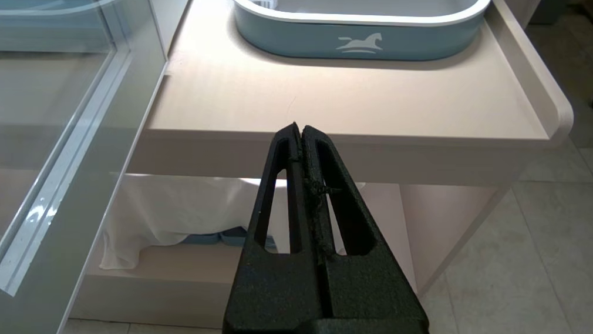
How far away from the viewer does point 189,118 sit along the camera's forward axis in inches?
16.86

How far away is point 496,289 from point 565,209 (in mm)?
444

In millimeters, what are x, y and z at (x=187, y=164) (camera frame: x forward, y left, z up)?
(470, 137, 3)

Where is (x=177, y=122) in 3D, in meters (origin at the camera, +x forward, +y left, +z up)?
(0.424, 0.136, 0.050)

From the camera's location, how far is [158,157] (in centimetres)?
45.9

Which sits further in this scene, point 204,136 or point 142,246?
point 142,246

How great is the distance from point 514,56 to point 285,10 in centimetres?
30.7

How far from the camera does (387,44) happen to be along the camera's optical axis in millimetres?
479

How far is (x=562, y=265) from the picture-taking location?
1304mm

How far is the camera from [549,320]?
1.20 m

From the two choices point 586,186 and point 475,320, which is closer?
point 475,320

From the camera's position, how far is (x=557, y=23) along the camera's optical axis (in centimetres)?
210.0

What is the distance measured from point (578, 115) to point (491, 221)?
73.6cm

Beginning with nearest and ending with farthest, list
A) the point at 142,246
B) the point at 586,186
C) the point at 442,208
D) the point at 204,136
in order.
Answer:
the point at 204,136 → the point at 442,208 → the point at 142,246 → the point at 586,186

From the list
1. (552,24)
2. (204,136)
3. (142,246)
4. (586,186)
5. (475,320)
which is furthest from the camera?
(552,24)

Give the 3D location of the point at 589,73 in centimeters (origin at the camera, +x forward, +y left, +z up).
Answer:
(185.8, -135.8, 43.5)

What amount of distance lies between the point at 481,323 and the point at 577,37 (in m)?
1.65

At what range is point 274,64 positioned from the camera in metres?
0.49

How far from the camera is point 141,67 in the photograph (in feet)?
1.33

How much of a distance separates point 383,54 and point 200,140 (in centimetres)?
25.4

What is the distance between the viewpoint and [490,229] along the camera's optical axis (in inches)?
53.48

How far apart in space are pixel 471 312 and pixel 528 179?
1.921 ft
